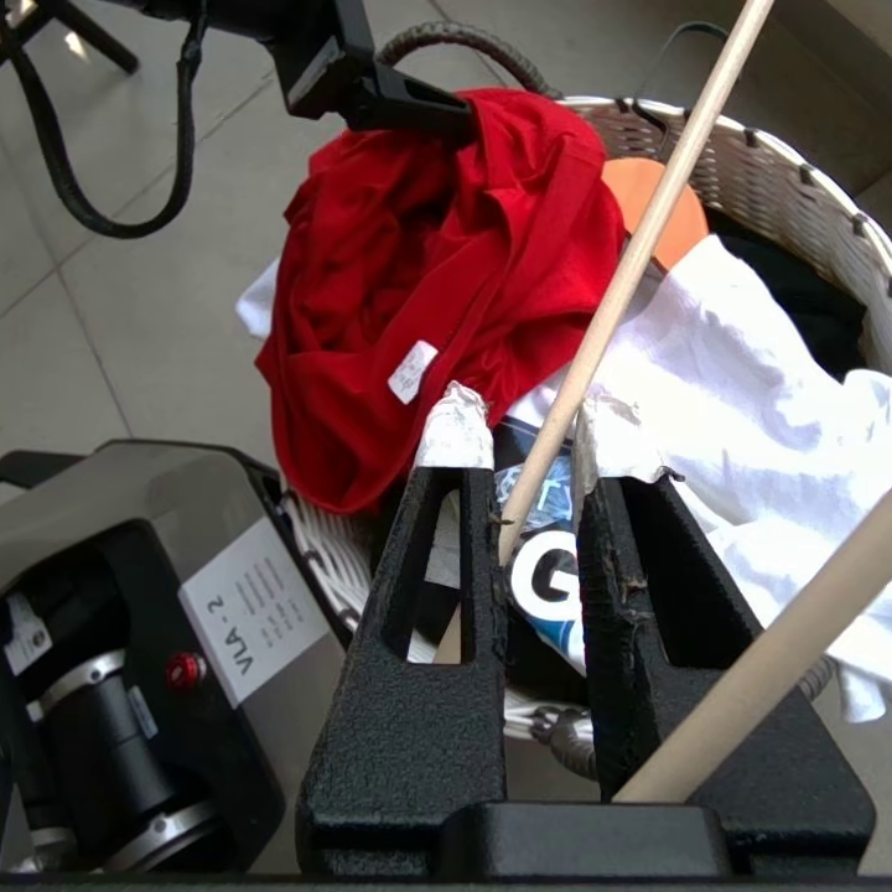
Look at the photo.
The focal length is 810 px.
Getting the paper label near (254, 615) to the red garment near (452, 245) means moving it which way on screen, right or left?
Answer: Right
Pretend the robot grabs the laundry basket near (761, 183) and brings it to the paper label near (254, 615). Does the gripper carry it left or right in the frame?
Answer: Left
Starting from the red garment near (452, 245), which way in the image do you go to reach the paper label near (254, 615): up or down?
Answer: Down
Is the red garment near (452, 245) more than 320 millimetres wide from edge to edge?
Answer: No
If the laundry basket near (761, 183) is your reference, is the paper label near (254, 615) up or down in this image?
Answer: Down
